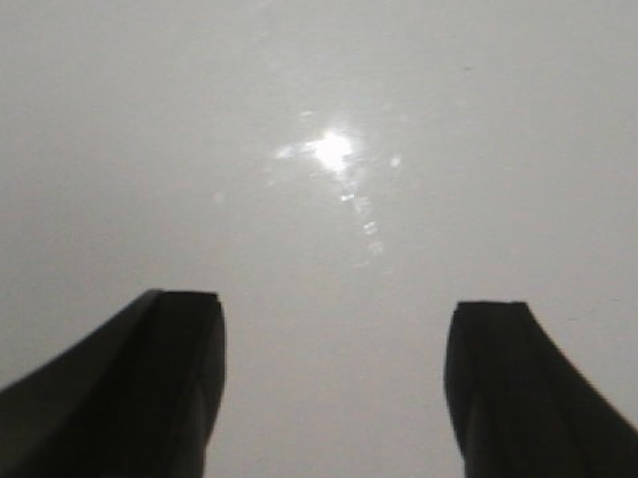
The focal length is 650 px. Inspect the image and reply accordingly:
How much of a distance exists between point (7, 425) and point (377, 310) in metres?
0.375

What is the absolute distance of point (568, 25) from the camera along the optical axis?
47.8cm

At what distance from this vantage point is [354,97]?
491 millimetres

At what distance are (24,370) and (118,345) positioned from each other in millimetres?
424

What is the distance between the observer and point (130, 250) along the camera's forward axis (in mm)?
486

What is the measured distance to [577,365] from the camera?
1.357ft

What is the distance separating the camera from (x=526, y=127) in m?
0.462

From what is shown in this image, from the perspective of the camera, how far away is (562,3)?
484 mm

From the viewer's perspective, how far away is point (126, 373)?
0.095 metres

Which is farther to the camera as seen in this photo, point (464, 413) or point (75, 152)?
point (75, 152)

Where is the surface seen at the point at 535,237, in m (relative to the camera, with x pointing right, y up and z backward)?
(0.148, 0.001, -0.439)

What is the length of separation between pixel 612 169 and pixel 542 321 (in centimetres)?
11.9

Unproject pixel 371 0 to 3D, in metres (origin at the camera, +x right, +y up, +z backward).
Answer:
(0.043, 0.193, -0.512)

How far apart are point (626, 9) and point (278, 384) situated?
0.375 m

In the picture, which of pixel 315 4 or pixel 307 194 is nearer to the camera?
pixel 307 194

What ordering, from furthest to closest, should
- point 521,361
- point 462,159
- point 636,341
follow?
point 462,159 → point 636,341 → point 521,361

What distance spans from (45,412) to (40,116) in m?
0.507

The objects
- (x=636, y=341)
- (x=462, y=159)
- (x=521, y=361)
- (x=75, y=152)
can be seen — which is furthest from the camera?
(x=75, y=152)

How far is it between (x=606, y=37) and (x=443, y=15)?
0.403 feet

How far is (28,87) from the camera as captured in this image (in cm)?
54.2

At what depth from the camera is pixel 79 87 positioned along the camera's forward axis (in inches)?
21.01

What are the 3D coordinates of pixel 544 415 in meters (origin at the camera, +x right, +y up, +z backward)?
(0.029, -0.023, -0.086)

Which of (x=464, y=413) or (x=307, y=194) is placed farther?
(x=307, y=194)
